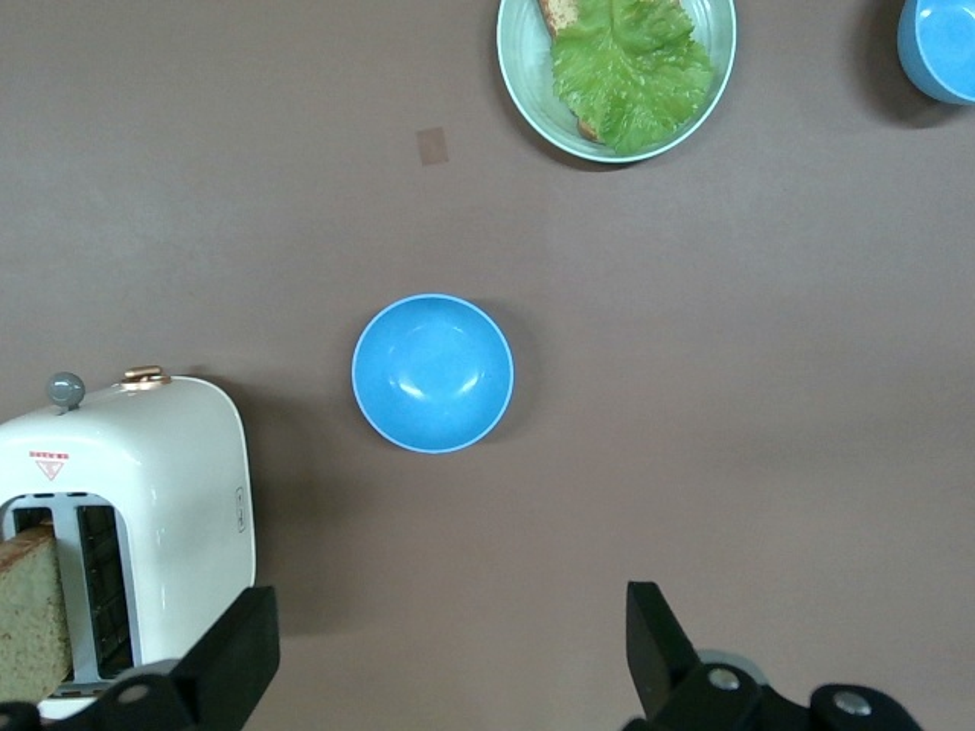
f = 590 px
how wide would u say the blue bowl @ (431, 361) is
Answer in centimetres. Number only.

13.5

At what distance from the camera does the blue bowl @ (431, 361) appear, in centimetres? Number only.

53.4

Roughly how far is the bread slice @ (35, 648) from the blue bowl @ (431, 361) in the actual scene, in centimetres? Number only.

34.2

